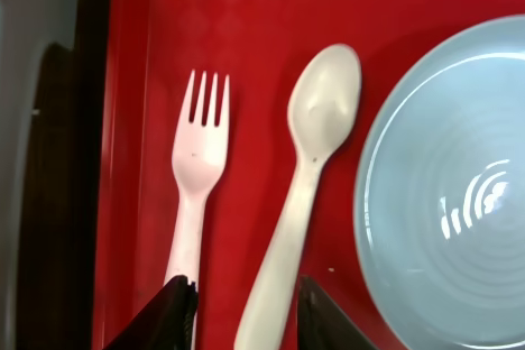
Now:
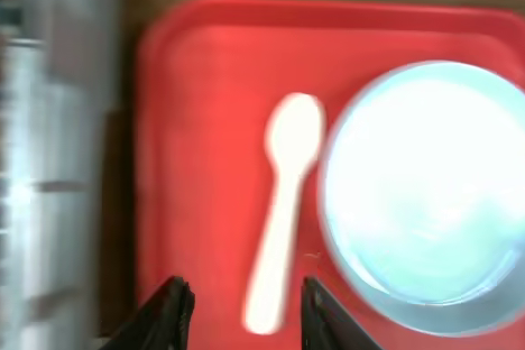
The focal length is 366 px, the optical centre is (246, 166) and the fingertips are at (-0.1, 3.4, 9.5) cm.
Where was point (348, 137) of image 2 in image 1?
[402, 113]
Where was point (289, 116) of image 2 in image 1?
[323, 76]
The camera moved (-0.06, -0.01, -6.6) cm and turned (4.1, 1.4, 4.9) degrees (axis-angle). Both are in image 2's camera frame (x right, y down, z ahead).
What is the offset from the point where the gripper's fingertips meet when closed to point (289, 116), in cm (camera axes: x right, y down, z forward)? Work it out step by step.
Match in image 1: (323, 76)
Lens distortion: small
Without the rotation = (323, 76) rotated by (-4.1, -1.4, -4.9) degrees = (306, 98)
Shift in y = 98 - 116 = -18 px
Pixels from centre = 98 - 166 = -68 px
Depth = (focal length * move down - pixels from centre * move ahead) / shift = (366 * (-0.01) - (-68) * (-6.6)) / (-18) = (-3.66 - 448.8) / (-18) = -452.46 / (-18) = 25.1 cm
Right of the camera = (x - centre x) * depth / focal length = (289 - 246) * 25.1 / 366 = 2.9 cm
Down from the camera = (y - centre y) * depth / focal length = (116 - 166) * 25.1 / 366 = -3.4 cm
Offset = (right, down, depth) - fingertips = (2.9, -3.4, 25.1) - (-0.1, 3.4, 9.5) = (3.0, -6.8, 15.6) cm
Would closing now pinch that exact spot? no
